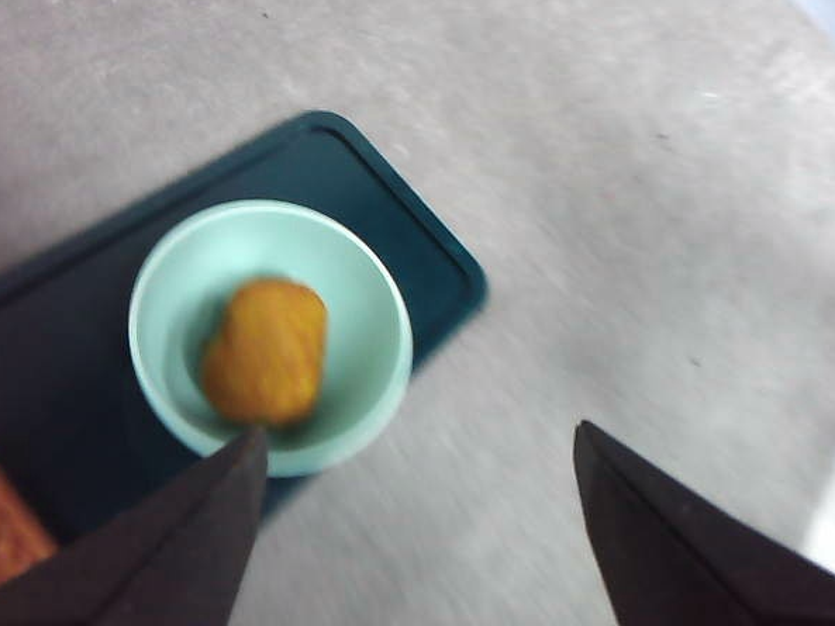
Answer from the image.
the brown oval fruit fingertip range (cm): 18.2
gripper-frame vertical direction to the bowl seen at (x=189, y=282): down
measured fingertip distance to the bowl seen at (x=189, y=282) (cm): 21.9
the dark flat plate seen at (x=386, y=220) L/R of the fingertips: left
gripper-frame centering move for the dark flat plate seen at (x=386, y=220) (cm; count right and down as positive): (-2.4, 2.7)
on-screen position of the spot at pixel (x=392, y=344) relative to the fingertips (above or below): above
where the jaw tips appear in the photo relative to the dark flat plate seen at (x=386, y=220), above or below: below
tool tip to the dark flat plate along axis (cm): 28.1
